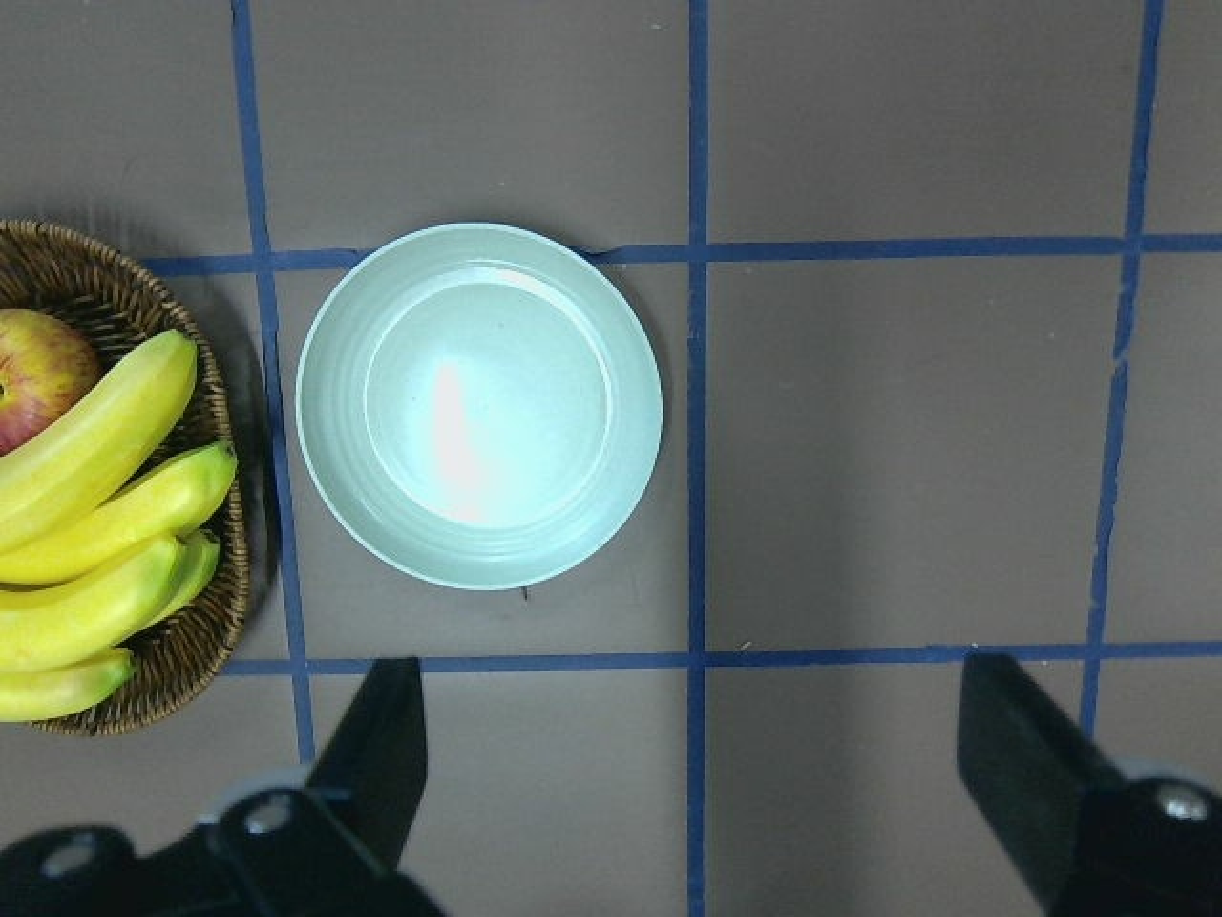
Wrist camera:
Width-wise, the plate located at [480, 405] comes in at 19.7 cm.
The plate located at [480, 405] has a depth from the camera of 49.4 cm.
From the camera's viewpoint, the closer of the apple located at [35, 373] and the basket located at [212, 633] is the apple.
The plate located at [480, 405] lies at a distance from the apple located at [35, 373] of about 21.5 cm.
